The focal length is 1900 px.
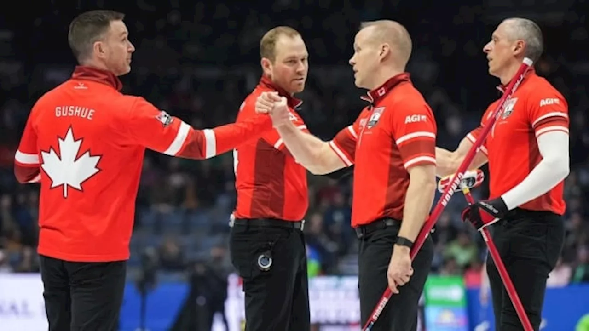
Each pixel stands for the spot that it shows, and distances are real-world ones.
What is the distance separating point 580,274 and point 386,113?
1371 cm

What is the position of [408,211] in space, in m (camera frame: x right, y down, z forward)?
(0.53, 0.21, 8.78)

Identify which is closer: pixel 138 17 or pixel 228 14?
pixel 138 17

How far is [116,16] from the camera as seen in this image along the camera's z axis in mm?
9883

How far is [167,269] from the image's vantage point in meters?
24.8

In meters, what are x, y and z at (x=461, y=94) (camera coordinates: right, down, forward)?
(3.14, -1.33, 35.62)

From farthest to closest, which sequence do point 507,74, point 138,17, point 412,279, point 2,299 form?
point 138,17 → point 2,299 → point 507,74 → point 412,279

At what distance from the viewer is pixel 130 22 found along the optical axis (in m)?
27.3

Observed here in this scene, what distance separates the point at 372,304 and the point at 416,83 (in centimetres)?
2588

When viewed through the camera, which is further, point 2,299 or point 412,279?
point 2,299

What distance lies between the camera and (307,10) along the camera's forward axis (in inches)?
1368

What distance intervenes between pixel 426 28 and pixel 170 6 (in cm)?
639

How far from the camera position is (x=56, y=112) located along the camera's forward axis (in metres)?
9.34

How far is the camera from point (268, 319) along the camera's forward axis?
33.7 ft

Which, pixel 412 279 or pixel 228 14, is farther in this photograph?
pixel 228 14

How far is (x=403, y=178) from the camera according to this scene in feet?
30.1

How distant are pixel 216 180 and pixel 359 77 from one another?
824 inches

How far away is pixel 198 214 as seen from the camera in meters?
29.5

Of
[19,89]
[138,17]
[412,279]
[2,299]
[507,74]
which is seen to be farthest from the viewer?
[19,89]

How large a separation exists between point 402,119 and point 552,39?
2697 cm

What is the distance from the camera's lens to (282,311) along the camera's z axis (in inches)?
407

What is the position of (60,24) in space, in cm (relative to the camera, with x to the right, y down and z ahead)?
(-275, -166, 2231)

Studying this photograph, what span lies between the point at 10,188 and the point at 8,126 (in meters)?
3.19
